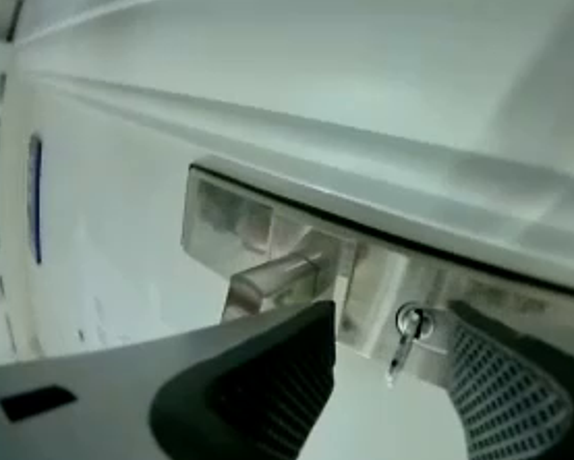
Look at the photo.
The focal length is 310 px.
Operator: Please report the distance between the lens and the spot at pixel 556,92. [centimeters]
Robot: 6
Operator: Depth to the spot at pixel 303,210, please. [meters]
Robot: 0.18
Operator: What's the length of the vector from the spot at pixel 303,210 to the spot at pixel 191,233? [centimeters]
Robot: 12
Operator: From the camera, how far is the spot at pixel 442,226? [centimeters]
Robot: 11
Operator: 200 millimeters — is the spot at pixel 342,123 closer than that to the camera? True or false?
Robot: true
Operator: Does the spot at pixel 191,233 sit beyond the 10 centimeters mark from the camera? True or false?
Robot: true
